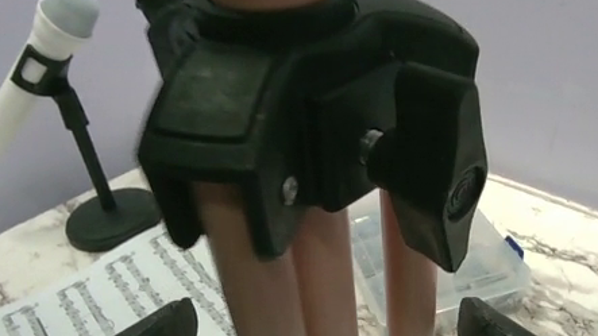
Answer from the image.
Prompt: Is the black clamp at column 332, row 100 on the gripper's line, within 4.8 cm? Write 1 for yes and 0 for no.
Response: 0

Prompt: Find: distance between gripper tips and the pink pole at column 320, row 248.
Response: roughly 3.3 cm

